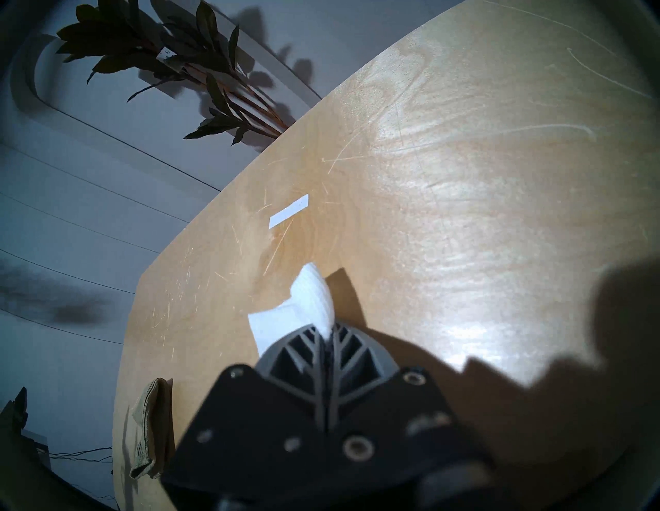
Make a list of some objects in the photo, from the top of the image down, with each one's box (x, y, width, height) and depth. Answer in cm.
- green leafy plant: [57, 0, 231, 145], 121.8 cm
- white paper strip: [269, 194, 40, 35], 17.4 cm
- beige folded cloth: [130, 378, 45, 101], 20.0 cm

